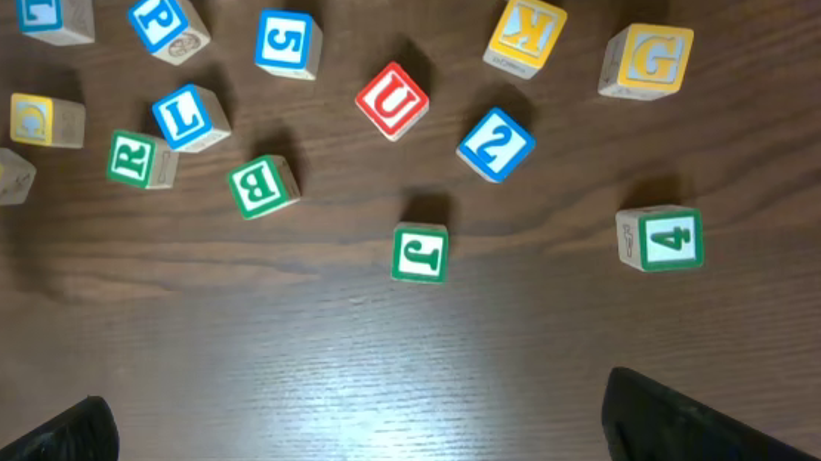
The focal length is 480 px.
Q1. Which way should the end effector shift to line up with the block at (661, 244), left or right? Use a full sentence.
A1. Relative to my fingers, the block at (661, 244) is on my right.

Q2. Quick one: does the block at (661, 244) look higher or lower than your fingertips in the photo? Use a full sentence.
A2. The block at (661, 244) is higher in the photo.

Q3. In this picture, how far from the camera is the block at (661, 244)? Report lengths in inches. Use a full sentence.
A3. The image puts the block at (661, 244) at a depth of 9.8 in.

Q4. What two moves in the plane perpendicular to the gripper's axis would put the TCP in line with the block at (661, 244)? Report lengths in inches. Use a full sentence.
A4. The in-plane displacement from the gripper axis to the block at (661, 244) amounts to 6.5 in right and 1.2 in down.

